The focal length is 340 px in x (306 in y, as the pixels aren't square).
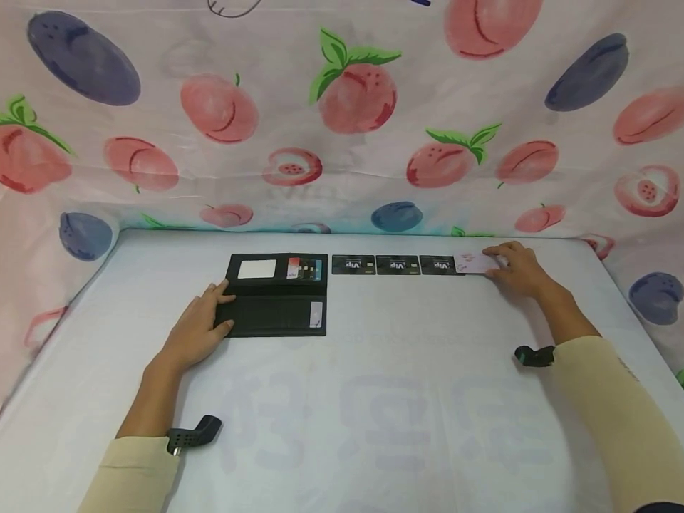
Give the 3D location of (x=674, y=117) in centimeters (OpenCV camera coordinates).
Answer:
(47.3, -22.0, 46.3)

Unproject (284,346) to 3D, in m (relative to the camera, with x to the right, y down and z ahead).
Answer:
(-0.092, 0.161, 0.559)

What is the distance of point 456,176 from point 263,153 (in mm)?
310

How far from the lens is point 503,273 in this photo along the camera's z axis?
0.60m

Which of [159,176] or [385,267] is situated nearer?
[159,176]

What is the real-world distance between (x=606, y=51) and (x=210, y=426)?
72.3 cm

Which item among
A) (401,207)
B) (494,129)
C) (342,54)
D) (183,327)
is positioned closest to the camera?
(342,54)

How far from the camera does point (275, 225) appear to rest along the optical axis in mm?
705

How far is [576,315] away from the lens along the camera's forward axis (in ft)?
1.58

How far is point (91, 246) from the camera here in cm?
62.8

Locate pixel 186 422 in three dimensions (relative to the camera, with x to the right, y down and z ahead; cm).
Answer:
(-20.8, 24.8, 47.2)

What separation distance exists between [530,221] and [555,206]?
0.185 ft

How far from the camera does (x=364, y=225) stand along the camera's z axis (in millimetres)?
697

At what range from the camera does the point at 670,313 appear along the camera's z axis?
0.52 meters

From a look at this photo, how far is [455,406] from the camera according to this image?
0.49 metres

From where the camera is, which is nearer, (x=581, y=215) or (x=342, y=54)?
(x=342, y=54)

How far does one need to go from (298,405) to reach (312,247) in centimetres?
33.3

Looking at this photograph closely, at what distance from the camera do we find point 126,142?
1.631 ft

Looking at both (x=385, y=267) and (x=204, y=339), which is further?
(x=385, y=267)

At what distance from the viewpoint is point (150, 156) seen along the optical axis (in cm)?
51.2

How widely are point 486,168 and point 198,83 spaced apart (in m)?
0.44

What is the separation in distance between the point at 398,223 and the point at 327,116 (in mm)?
287

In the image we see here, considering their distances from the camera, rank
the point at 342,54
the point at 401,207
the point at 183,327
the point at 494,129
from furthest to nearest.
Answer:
the point at 401,207
the point at 183,327
the point at 494,129
the point at 342,54
